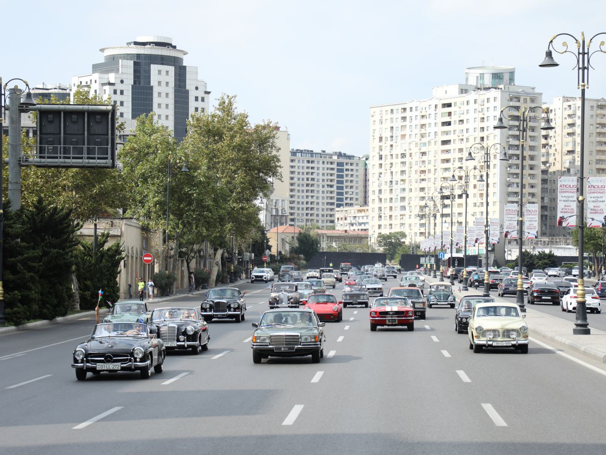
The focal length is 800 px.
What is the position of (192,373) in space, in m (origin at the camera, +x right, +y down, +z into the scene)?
(-2.62, 3.44, 19.05)

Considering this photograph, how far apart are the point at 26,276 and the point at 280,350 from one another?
19.5 m

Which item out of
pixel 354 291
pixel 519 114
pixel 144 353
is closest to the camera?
pixel 144 353

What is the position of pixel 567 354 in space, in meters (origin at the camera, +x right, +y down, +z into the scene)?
(7.54, 3.62, 22.86)

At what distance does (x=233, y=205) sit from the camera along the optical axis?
258 ft

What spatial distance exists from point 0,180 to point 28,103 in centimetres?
366

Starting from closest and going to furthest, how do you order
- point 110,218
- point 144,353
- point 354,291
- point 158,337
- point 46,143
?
point 144,353 < point 158,337 < point 46,143 < point 354,291 < point 110,218

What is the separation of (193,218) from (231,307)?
30427 millimetres

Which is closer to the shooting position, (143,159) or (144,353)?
(144,353)

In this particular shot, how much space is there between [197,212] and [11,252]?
3218cm

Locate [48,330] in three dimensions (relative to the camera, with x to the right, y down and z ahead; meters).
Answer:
(-11.01, 4.46, 34.87)

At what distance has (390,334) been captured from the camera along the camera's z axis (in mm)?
30833

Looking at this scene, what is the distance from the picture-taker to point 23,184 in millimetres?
49040

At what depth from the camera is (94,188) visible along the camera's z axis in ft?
162

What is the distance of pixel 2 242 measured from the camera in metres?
35.0

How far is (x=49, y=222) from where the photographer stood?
127 feet

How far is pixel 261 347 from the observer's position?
20.6 meters

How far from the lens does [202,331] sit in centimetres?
2443

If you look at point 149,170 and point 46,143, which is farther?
point 149,170

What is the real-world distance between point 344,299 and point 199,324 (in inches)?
1186

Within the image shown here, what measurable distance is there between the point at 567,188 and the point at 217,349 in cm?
1965

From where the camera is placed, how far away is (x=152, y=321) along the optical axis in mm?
24609

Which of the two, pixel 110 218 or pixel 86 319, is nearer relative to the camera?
pixel 86 319
